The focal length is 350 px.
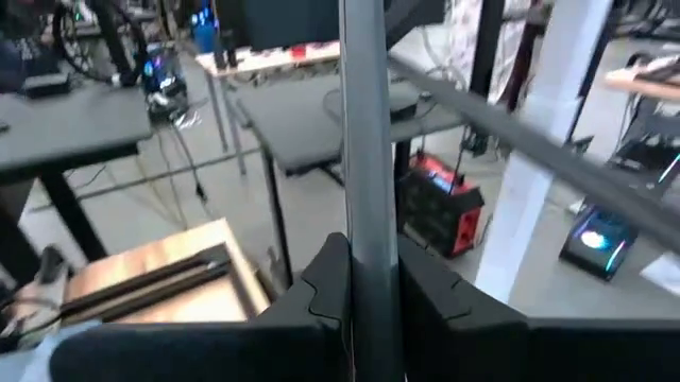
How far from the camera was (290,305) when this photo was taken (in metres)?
0.062

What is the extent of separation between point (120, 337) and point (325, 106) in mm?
941

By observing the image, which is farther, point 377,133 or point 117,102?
point 117,102

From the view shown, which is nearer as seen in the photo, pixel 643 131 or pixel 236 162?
pixel 643 131

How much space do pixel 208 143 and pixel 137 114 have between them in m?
2.228

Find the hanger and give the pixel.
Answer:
[369,227]

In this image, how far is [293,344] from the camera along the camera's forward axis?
0.034 metres

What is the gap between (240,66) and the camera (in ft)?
7.538

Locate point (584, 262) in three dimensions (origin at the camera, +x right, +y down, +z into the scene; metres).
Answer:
(1.241, 0.356, 1.704)

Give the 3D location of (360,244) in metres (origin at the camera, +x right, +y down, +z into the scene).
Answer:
(0.006, 0.013, 0.085)

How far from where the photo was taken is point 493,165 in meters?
2.573

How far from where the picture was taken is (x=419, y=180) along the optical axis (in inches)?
68.95

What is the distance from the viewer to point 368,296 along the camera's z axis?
83 mm

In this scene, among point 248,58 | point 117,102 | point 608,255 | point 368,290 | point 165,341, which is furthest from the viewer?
point 248,58

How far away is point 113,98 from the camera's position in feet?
3.469

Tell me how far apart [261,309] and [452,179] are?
4.306 feet

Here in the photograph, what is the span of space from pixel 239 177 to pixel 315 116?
181.6cm

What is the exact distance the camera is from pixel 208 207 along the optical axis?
2.254m
